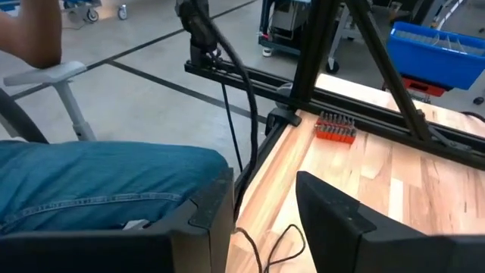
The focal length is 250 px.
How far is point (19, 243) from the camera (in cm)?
3.4
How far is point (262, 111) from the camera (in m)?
1.711
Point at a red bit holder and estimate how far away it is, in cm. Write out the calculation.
Pixel: (336, 129)
Endpoints: (315, 123), (355, 131)
Size in pixels = sqrt((355 - 315)^2 + (131 - 123)^2) = 41 px
Real size: about 6.9 cm
Distance from the camera = focal length * real size / size in pixels = 250 * 6.9 / 41 = 42.1 cm
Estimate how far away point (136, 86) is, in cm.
184.6
